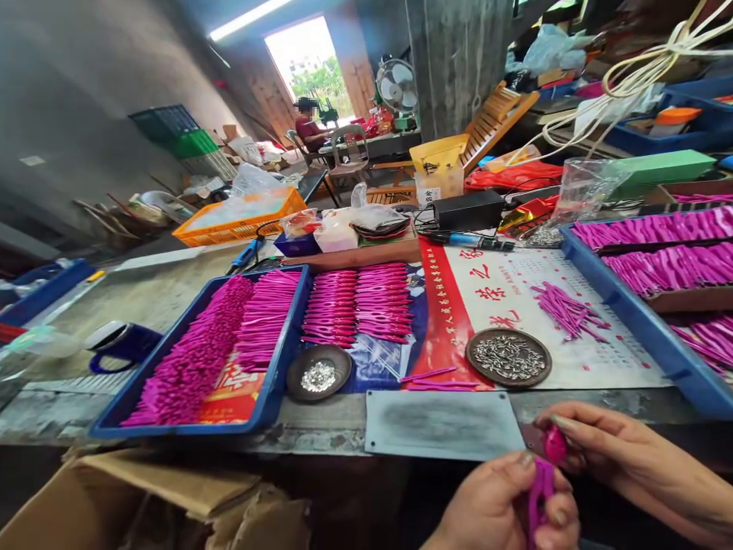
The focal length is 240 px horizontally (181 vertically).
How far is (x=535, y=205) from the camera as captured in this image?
0.584 metres

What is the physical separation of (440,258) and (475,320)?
232 millimetres

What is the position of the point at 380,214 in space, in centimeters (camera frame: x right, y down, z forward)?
(3.2, -18.0, 54.4)

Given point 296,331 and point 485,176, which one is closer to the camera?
point 296,331

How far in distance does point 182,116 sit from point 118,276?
3667mm

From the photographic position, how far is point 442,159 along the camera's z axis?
0.767m

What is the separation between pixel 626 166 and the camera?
414mm

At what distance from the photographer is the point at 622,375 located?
0.324 m

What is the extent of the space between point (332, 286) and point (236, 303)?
238 mm

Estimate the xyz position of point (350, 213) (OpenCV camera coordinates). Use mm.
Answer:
(-36, -194, 575)

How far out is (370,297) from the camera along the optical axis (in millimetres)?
526

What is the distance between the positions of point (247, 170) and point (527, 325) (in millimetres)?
1277

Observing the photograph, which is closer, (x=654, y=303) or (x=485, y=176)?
(x=654, y=303)

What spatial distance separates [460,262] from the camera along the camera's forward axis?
0.573m

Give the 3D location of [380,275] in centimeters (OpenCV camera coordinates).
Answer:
(3.6, 0.2, 57.1)

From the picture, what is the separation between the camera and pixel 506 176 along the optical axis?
0.751m

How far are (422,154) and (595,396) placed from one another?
847 mm

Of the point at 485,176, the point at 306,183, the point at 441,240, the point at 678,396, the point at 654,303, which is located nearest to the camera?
the point at 678,396

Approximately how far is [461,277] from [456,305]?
9.9 centimetres

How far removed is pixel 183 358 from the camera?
17.24 inches

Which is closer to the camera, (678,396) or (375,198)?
(678,396)

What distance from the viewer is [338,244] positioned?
56.7 centimetres

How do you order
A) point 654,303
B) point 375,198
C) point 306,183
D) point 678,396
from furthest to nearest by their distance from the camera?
1. point 306,183
2. point 375,198
3. point 654,303
4. point 678,396
